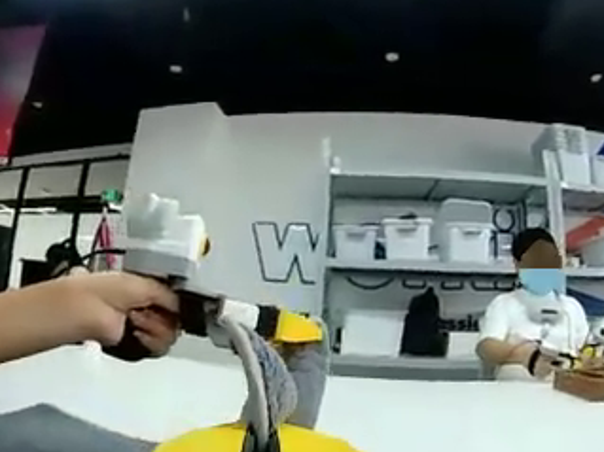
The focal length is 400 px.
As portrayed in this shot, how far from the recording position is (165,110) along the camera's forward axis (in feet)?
10.53

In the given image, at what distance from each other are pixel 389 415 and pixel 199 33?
103.45 inches

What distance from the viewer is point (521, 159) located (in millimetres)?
2944

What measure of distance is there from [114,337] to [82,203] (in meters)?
4.23

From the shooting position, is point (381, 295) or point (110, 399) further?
point (381, 295)

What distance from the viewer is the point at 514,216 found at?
2.84m

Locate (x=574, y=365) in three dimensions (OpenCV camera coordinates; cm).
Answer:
(80.4, 38.4, 91.2)

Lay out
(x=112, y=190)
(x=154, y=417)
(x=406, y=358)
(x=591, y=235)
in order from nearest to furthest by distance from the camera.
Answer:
(x=154, y=417) → (x=406, y=358) → (x=591, y=235) → (x=112, y=190)

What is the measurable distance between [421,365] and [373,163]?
160.7cm

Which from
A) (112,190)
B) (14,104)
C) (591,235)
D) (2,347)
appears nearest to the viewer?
(2,347)

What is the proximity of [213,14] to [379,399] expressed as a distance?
2444 millimetres

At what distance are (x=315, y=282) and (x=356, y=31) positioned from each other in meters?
1.81

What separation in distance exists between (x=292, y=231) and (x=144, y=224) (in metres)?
2.73

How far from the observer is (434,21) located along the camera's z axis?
88.31 inches

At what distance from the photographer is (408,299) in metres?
2.82

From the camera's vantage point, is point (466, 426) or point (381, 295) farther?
point (381, 295)

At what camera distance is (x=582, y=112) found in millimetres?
2731

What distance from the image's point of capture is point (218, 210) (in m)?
3.12

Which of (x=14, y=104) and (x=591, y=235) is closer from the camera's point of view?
(x=14, y=104)

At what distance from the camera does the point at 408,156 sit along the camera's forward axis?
3.07m

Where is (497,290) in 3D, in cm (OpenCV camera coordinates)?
(147.7, 46.1, 273.9)

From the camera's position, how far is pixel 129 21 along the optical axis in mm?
2348

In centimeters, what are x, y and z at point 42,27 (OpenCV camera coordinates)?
(-58.2, -47.8, 70.4)
